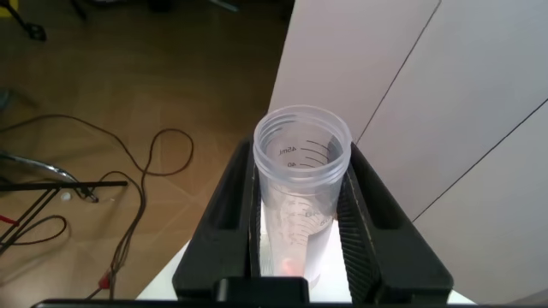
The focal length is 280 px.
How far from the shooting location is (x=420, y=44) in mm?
864

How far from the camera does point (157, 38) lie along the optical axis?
2.258 metres

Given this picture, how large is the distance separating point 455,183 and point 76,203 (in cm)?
154.7

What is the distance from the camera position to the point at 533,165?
0.834 m

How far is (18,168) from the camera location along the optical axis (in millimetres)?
1205

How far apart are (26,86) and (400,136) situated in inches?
78.60

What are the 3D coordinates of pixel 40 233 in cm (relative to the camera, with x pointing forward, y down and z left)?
(104.4, 30.6, 87.0)

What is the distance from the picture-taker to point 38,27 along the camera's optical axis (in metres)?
1.880

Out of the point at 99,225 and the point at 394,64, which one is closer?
the point at 394,64

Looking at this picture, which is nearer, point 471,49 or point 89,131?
point 471,49

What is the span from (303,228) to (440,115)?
104.8 cm

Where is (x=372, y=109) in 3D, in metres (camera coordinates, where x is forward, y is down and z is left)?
(1.071, -0.167, -0.404)

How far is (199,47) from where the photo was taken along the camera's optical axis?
2273 millimetres

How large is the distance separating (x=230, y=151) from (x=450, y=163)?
1.033 meters

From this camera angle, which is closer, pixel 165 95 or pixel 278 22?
pixel 165 95

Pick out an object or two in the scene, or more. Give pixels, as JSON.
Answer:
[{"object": "clear tube", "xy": [301, 185]}]

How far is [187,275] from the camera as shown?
2.58 inches

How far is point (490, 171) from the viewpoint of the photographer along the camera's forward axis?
0.949 metres
